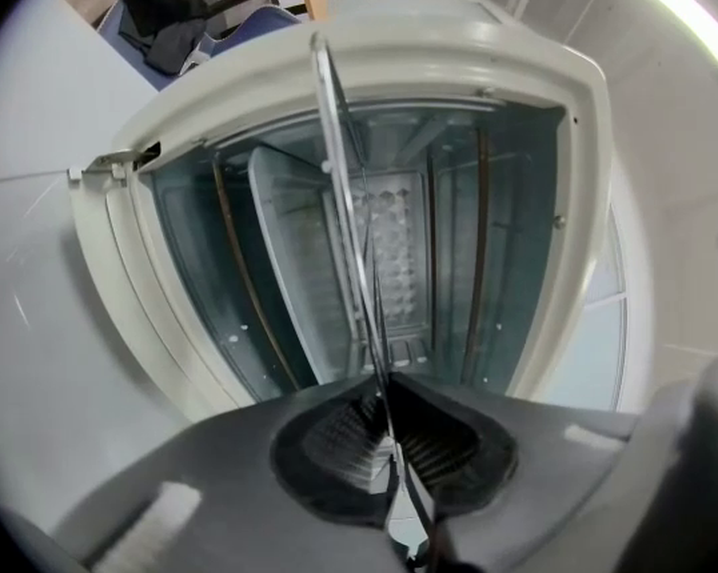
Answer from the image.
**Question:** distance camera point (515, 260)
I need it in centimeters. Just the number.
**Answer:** 10.8

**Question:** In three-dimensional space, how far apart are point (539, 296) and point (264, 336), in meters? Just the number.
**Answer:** 0.215

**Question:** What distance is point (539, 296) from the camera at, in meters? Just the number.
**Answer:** 0.091

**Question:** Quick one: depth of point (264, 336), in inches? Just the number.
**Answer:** 7.0

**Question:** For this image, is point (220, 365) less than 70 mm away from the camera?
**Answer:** no

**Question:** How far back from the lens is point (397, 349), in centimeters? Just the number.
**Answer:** 35.5

